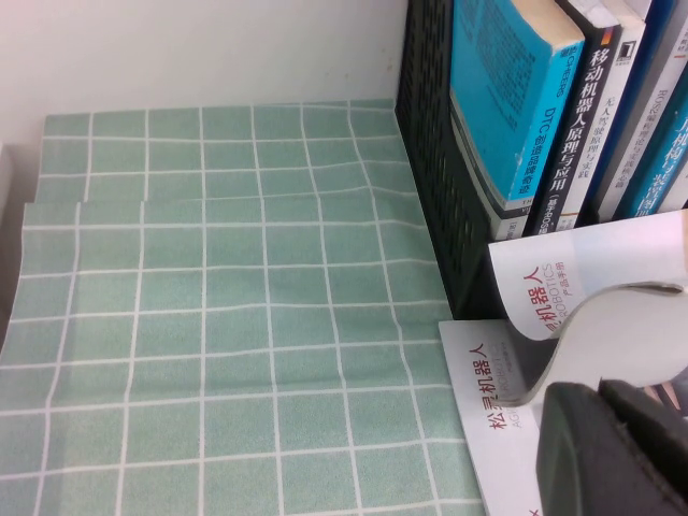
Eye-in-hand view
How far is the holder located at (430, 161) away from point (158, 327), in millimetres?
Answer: Close to 264 mm.
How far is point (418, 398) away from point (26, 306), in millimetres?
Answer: Close to 296 mm.
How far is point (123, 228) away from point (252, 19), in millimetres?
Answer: Close to 221 mm.
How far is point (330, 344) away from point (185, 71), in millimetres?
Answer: Close to 309 mm.
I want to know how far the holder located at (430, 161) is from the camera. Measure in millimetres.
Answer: Roughly 565 mm from the viewpoint.
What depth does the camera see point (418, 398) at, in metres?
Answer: I'd say 0.463 m.
